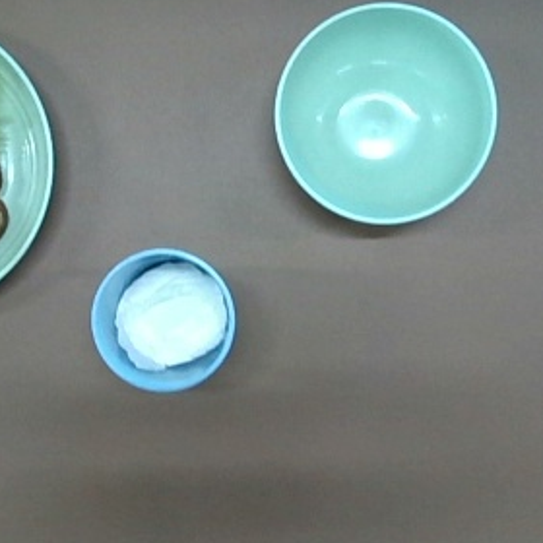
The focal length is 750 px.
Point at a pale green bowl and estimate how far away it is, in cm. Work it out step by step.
Pixel: (386, 109)
Endpoints: (385, 2), (385, 223)
Size in pixels = 223 − 2 = 221 px
Real size ≈ 13.5 cm
Distance = focal length × real size ÷ size in pixels = 750 × 13.5 ÷ 221 = 45.8 cm
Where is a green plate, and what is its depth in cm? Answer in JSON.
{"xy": [30, 183], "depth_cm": 50.9}
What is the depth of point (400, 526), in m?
0.521
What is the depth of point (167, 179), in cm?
51.7
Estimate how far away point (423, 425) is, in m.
0.519
